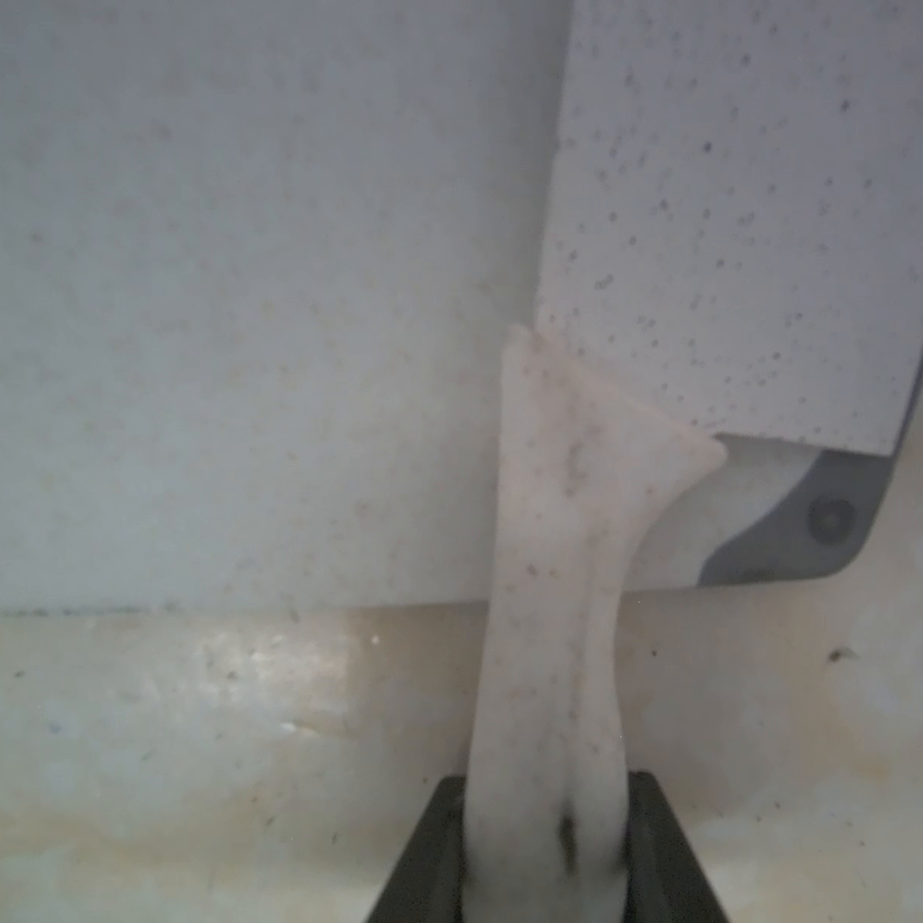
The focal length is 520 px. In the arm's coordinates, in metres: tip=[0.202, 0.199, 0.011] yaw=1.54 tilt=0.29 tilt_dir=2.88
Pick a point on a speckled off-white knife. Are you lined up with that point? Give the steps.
Speckled off-white knife: pixel (772, 129)
Going straight down, the gripper lands at: (539, 769)
Gap right in the picture ≈ 0.029 m
Gap up in the picture ≈ 0.097 m
Picture right, in the arm's axes = (cos(yaw), sin(yaw)) = (cos(1.54), sin(1.54)) = (0.031, 1.000)
Picture up, in the arm's axes = (-sin(yaw), cos(yaw)) = (-1.000, 0.031)
Move = gap right × picture right + gap up × picture up = 0.029 × (0.031, 1.000) + 0.097 × (-1.000, 0.031) = (-0.096, 0.032) m
Goal = tip + move = (0.202, 0.199) + (-0.096, 0.032) = (0.106, 0.231) m
Distance to move = √((-0.096)² + 0.032²) = 0.101 m
Lined up (within 0.02 m)? 0.101 ≥ 0.02, so no
